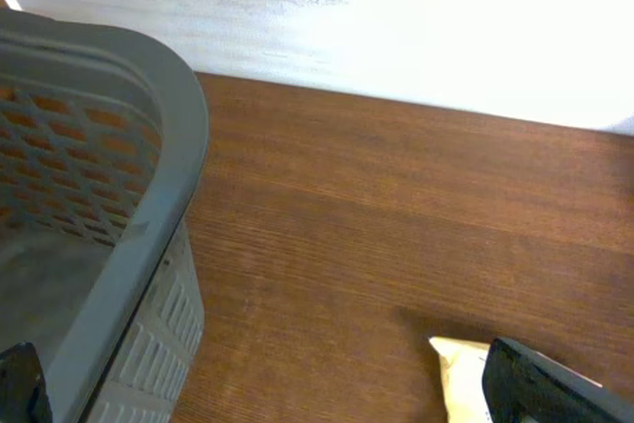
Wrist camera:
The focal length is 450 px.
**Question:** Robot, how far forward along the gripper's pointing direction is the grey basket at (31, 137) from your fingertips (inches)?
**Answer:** 8.4

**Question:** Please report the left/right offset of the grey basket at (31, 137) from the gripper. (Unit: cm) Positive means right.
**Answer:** -15.5

